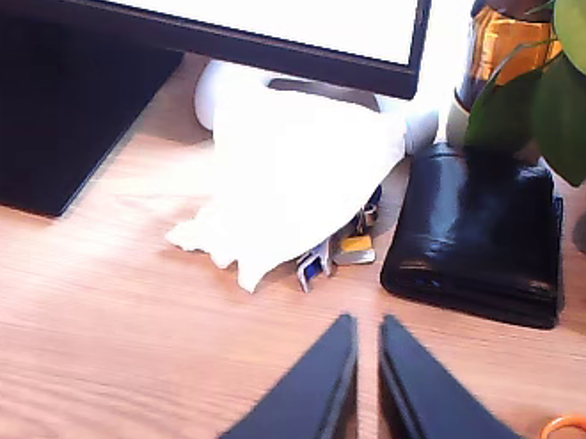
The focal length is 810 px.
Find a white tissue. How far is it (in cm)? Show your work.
Location: (300, 157)
Edge pixels: (249, 291), (322, 98)
Span in pixels = √((322 - 249)² + (291 - 98)²) = 206 px
True span ≈ 11.5 cm
Distance from the camera = focal length × true span / span in pixels = 810 × 11.5 / 206 = 45.2 cm
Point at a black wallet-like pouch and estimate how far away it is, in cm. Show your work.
Location: (475, 249)
Edge pixels: (401, 213), (560, 252)
Span in pixels = √((560 - 401)² + (252 - 213)²) = 164 px
True span ≈ 8.9 cm
Distance from the camera = focal length × true span / span in pixels = 810 × 8.9 / 164 = 44.0 cm
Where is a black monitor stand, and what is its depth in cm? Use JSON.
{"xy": [9, 121], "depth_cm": 51.5}
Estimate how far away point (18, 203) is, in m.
0.46
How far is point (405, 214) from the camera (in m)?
0.45
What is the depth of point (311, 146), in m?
0.45
